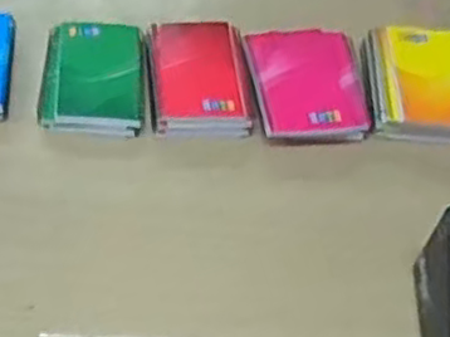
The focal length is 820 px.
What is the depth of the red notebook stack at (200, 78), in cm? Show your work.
Edges: (200, 22), (200, 133)
True size ≈ 10.9 cm
Size in the image = 133 - 22 = 111 px
Distance from the camera = focal length · true size / size in the image = 820 · 10.9 / 111 = 80.5 cm
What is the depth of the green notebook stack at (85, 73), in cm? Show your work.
Edges: (91, 22), (91, 132)
True size ≈ 10.8 cm
Size in the image = 132 - 22 = 110 px
Distance from the camera = focal length · true size / size in the image = 820 · 10.8 / 110 = 80.5 cm
